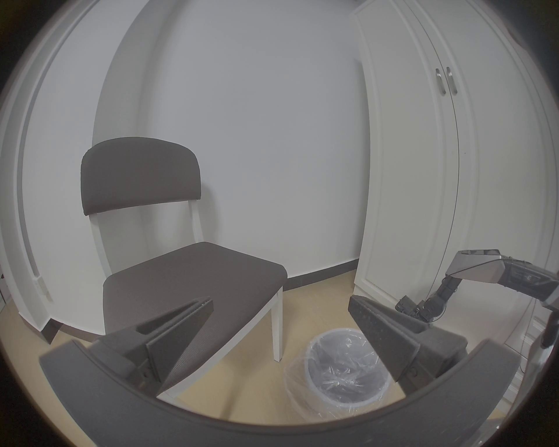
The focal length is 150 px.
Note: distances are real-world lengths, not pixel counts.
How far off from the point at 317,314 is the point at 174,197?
83.0 centimetres

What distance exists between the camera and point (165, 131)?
480 millimetres

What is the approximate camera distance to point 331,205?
0.858 metres

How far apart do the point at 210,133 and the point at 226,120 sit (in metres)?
0.093

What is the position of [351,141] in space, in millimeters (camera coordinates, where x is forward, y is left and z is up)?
(795, -437, 508)

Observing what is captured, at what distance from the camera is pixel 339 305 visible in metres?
0.755

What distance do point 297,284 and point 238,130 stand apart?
91.4 centimetres

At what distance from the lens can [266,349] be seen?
51.3cm

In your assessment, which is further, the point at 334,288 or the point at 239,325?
the point at 334,288

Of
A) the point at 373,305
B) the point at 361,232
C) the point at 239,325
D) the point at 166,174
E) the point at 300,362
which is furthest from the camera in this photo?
the point at 361,232

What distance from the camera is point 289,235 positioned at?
812 mm

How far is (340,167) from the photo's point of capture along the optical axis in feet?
2.674

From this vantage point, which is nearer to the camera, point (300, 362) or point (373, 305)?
point (373, 305)

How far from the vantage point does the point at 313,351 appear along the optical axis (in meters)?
0.315

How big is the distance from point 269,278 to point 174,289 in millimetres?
206

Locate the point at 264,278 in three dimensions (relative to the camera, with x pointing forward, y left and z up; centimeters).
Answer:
(32.3, 3.5, -11.9)

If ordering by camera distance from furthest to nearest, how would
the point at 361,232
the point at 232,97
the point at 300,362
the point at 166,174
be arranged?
the point at 361,232 → the point at 232,97 → the point at 166,174 → the point at 300,362

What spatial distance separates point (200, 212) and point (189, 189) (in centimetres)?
17.7

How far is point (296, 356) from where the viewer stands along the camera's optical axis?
1.602ft

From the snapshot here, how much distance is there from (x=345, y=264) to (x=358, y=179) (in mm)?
610

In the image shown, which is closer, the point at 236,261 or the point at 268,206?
the point at 236,261

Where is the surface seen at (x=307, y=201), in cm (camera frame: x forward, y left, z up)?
(79.7, -14.8, 12.3)

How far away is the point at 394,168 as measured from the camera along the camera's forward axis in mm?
521
